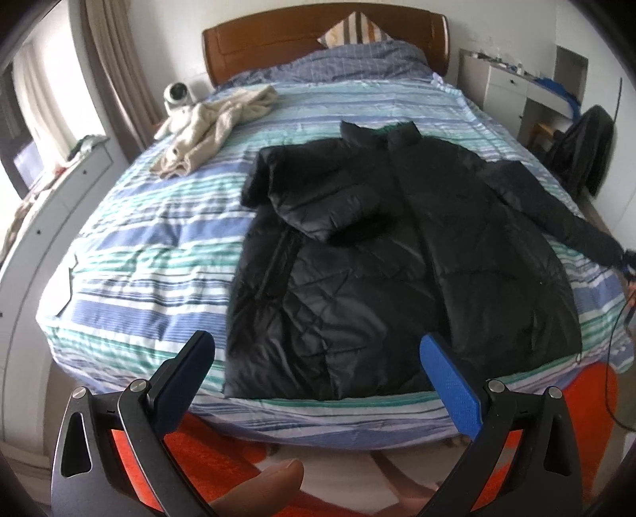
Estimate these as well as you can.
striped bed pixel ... column 152, row 254
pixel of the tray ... Not in frame
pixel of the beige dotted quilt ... Not in frame
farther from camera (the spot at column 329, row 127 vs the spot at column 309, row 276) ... The spot at column 329, row 127
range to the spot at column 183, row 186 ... 51.8 cm
